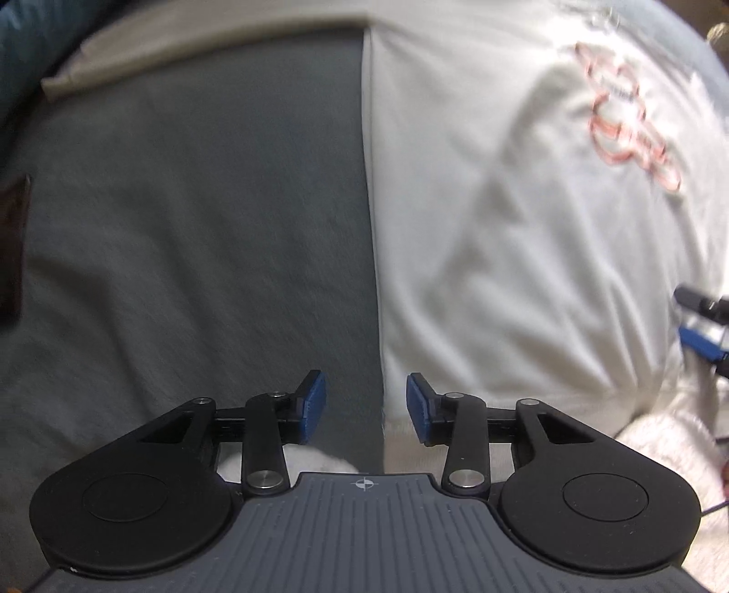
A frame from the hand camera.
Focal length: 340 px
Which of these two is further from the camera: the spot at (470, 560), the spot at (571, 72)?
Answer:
spot at (571, 72)
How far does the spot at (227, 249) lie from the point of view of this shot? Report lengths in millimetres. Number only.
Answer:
185
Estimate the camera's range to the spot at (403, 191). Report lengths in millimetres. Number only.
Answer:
187
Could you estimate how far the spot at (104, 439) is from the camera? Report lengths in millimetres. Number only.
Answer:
177
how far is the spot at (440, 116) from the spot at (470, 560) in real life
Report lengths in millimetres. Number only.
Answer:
223
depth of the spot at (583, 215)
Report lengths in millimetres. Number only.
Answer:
179
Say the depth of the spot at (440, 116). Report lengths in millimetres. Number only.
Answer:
190
